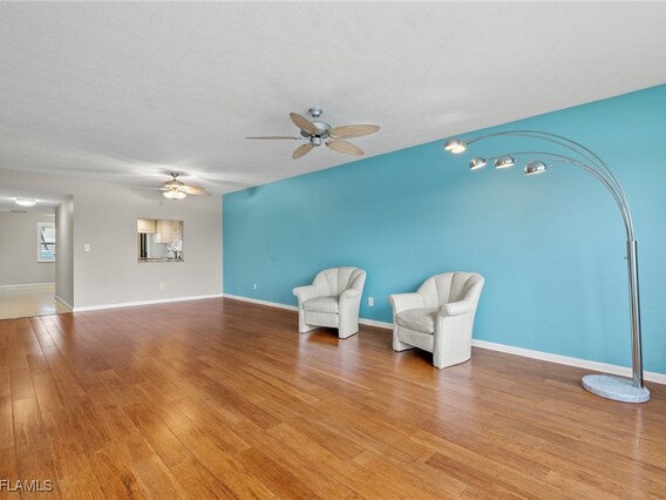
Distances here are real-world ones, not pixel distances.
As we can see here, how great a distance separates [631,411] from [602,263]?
4.34 ft

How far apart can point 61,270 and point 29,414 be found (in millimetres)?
6741

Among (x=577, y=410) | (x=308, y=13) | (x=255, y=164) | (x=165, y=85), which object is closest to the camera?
(x=308, y=13)

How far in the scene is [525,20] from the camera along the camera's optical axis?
6.66 feet

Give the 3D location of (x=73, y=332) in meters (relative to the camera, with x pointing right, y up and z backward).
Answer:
(-3.67, -1.17, -4.93)

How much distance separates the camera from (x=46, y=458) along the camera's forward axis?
1953mm

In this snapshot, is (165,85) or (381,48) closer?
(381,48)

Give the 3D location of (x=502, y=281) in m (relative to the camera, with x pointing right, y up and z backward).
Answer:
(1.92, -0.35, -3.71)

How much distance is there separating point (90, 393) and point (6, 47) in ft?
8.48

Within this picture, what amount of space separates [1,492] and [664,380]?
4.53 meters

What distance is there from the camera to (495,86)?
285 cm

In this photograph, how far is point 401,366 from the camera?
3.32 meters

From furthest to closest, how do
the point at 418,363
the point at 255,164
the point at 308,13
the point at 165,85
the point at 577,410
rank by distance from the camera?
the point at 255,164
the point at 418,363
the point at 165,85
the point at 577,410
the point at 308,13

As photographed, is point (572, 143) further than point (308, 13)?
Yes

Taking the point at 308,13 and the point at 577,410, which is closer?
the point at 308,13

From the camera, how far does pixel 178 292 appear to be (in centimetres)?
789

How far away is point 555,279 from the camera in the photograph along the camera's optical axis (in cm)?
333

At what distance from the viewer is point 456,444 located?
6.50ft

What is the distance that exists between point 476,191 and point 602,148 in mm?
1220

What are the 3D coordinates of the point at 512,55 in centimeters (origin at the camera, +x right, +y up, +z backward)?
(132, 142, -240)

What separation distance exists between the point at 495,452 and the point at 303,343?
8.79ft

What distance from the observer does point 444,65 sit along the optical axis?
2.53 metres

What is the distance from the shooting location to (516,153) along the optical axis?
11.2 feet
